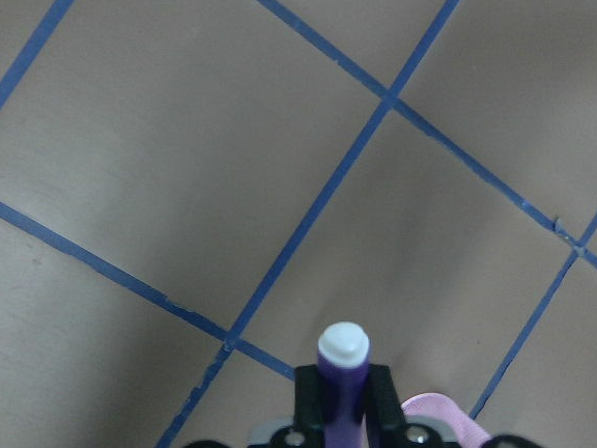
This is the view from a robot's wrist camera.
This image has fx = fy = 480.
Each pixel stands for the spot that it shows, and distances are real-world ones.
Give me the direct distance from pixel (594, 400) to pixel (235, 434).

~0.366 m.

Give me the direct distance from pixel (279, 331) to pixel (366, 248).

~0.102 m.

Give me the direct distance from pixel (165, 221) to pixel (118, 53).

~0.128 m.

